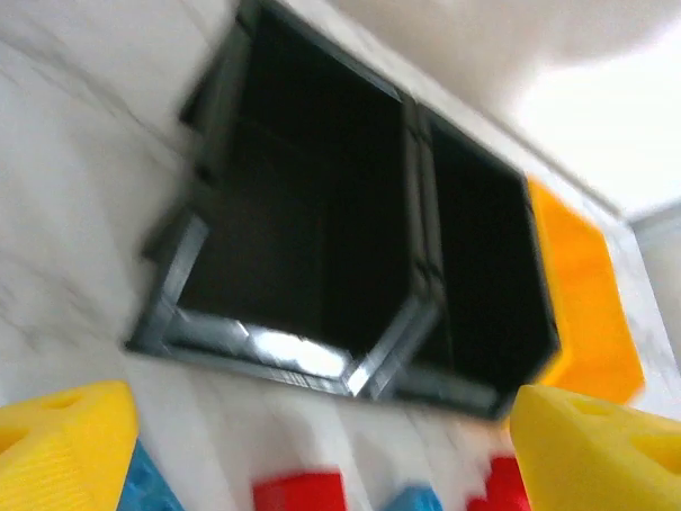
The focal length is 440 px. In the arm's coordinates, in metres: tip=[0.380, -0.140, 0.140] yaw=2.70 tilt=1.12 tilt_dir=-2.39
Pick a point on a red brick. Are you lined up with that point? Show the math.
Red brick: at (298, 507)
Where the gripper would land if lowered vertically: (143, 445)
Offset right in the image ≈ 0.061 m
Offset up in the image ≈ -0.023 m
Image right, in the arm's axes = (cos(yaw), sin(yaw)) = (cos(2.70), sin(2.70)) = (-0.904, 0.427)
Image up, in the arm's axes = (-sin(yaw), cos(yaw)) = (-0.427, -0.904)
Move = offset right · image right + offset up · image up = 0.061 · (-0.904, 0.427) + (-0.023) · (-0.427, -0.904) = (-0.045, 0.047) m
Goal = tip + move = (0.380, -0.140) + (-0.045, 0.047) = (0.335, -0.093) m
Distance to move = √((-0.045)² + 0.047²) = 0.065 m
Lined up (within 0.02 m)? 0.065 ≥ 0.02, so no
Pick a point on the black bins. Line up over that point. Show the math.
Black bins: at (298, 248)
Where the gripper would land if lowered vertically: (143, 445)
Offset right in the image ≈ 0.072 m
Offset up in the image ≈ 0.120 m
Image right, in the arm's axes = (cos(yaw), sin(yaw)) = (cos(2.70), sin(2.70)) = (-0.904, 0.427)
Image up, in the arm's axes = (-sin(yaw), cos(yaw)) = (-0.427, -0.904)
Move = offset right · image right + offset up · image up = 0.072 · (-0.904, 0.427) + 0.120 · (-0.427, -0.904) = (-0.116, -0.078) m
Goal = tip + move = (0.380, -0.140) + (-0.116, -0.078) = (0.264, -0.218) m
Distance to move = √((-0.116)² + (-0.078)²) = 0.140 m
Lined up already (within 0.02 m)? 0.140 ≥ 0.02, so no
